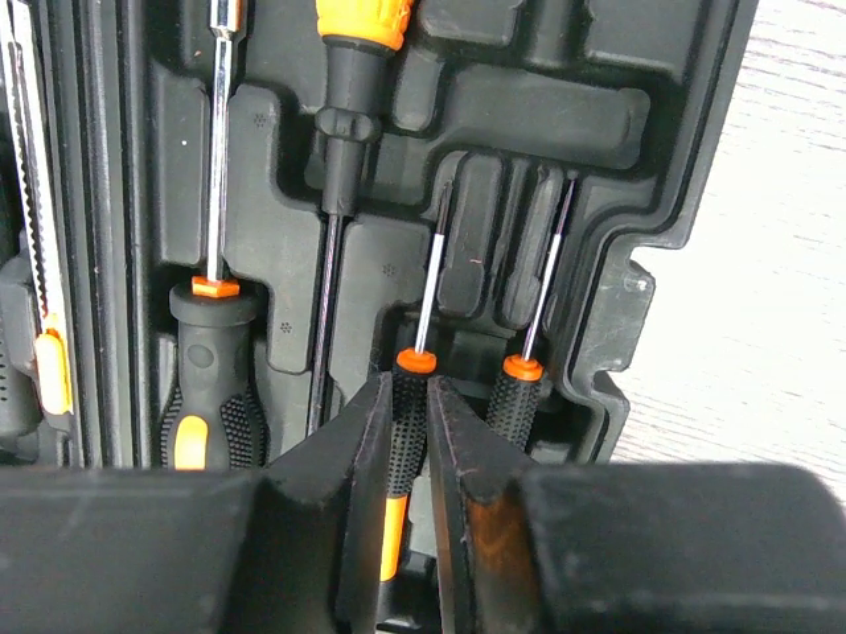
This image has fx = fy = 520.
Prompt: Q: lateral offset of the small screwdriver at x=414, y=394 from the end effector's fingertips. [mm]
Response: Right by 2 mm.

